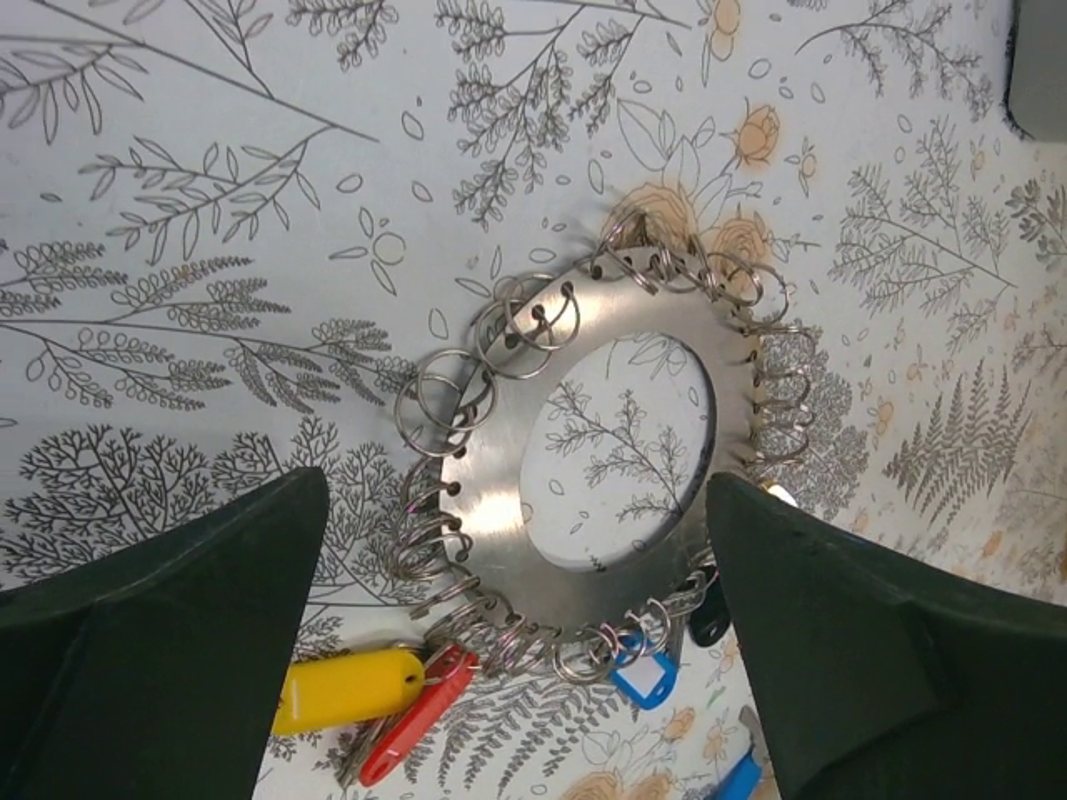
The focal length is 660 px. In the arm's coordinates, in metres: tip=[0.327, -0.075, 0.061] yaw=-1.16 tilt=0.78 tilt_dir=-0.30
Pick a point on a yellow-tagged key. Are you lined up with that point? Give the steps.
Yellow-tagged key: at (342, 690)
Where the gripper would land if lowered straight down: (432, 429)
Offset right in the picture ≈ -0.033 m
Offset up in the picture ≈ -0.072 m
Picture right, in the arm's axes = (cos(yaw), sin(yaw)) = (cos(-1.16), sin(-1.16)) = (0.399, -0.917)
Picture up, in the arm's axes = (-sin(yaw), cos(yaw)) = (0.917, 0.399)
Move = offset right × picture right + offset up × picture up = -0.033 × (0.399, -0.917) + (-0.072) × (0.917, 0.399) = (-0.079, 0.002) m
Goal = tip + move = (0.327, -0.075) + (-0.079, 0.002) = (0.248, -0.073) m
Length of the move = √((-0.079)² + 0.002²) = 0.079 m
Lined up (within 0.02 m)? 0.079 ≥ 0.02, so no
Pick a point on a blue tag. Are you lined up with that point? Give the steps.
Blue tag: at (646, 682)
Where the gripper would land if lowered straight down: (432, 429)
Offset right in the picture ≈ 0.091 m
Offset up in the picture ≈ -0.128 m
Picture right, in the arm's axes = (cos(yaw), sin(yaw)) = (cos(-1.16), sin(-1.16)) = (0.399, -0.917)
Picture up, in the arm's axes = (-sin(yaw), cos(yaw)) = (0.917, 0.399)
Move = offset right × picture right + offset up × picture up = 0.091 × (0.399, -0.917) + (-0.128) × (0.917, 0.399) = (-0.081, -0.135) m
Goal = tip + move = (0.327, -0.075) + (-0.081, -0.135) = (0.246, -0.210) m
Length of the move = √((-0.081)² + (-0.135)²) = 0.157 m
Lined up (within 0.02 m)? 0.157 ≥ 0.02, so no
